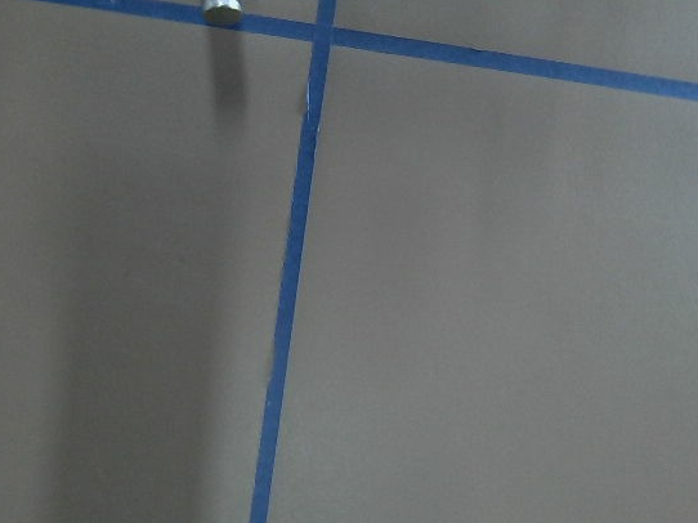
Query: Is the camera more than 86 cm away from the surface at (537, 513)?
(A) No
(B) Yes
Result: A
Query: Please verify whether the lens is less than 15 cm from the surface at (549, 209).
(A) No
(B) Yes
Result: A
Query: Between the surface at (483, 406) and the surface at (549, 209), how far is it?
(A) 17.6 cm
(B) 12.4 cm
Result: B
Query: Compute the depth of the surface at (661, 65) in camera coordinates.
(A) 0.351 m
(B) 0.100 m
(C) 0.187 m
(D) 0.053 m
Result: A
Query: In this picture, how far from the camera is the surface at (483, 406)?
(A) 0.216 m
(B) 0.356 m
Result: B
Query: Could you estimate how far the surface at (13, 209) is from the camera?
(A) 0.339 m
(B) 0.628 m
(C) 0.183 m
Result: A
